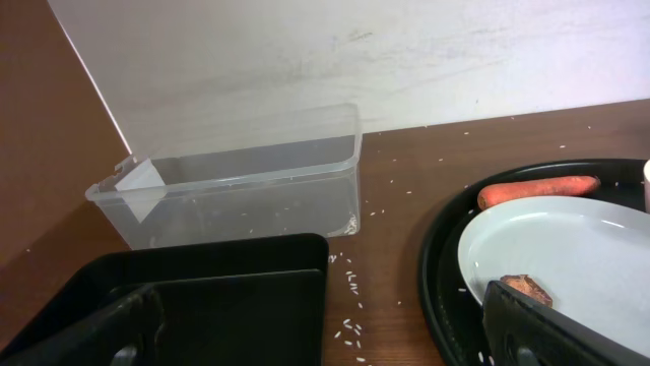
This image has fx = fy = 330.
* **the plate at (579, 249) left-right relation to gripper:** Right
* **forward end effector travel left to the plate at (579, 249):** 16.6 centimeters
